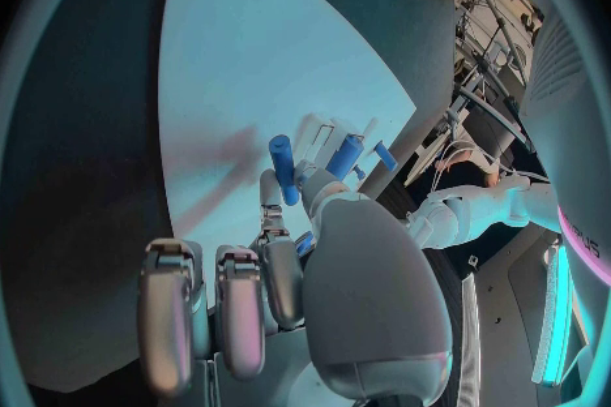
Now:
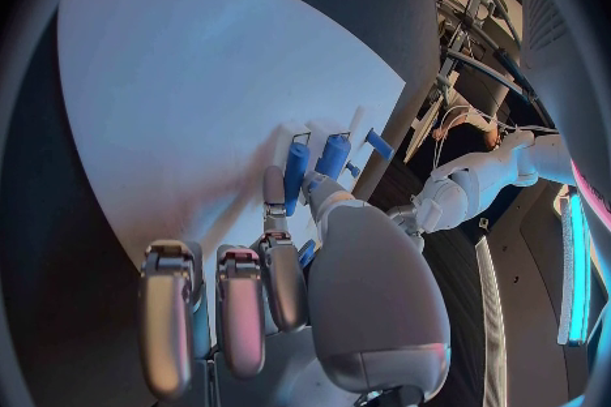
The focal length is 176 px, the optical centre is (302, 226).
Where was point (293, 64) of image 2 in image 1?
[331, 68]
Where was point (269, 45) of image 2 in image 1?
[318, 48]
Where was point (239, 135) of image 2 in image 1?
[280, 111]
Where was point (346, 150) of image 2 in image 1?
[359, 150]
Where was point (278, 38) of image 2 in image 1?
[325, 45]
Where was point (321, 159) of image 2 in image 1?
[337, 153]
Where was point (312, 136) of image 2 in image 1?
[334, 130]
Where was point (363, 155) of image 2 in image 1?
[370, 163]
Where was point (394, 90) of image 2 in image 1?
[405, 113]
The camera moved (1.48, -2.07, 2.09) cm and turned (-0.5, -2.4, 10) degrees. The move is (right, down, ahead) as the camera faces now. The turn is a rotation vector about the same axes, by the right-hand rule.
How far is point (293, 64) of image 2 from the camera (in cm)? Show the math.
Same point in image 1: (331, 68)
Lens distortion: too large to triangulate
Depth ≈ 9.0 cm
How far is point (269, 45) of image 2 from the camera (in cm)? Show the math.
Same point in image 1: (318, 48)
Lens distortion: too large to triangulate
Depth ≈ 7.2 cm
